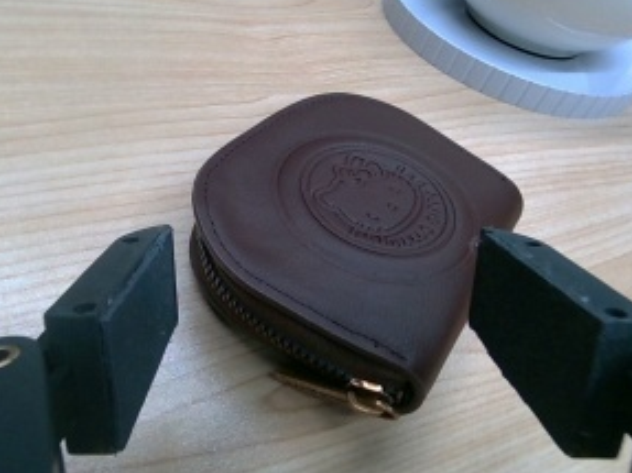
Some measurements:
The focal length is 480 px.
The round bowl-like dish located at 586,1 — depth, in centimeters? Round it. 24 cm.
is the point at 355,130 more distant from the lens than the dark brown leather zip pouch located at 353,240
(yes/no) Yes.
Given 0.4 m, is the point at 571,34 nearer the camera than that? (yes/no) Yes.
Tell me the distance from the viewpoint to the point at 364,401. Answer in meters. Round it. 0.12 m.
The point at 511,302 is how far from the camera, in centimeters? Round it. 9 cm.
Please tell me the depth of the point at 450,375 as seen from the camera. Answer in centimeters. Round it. 15 cm.
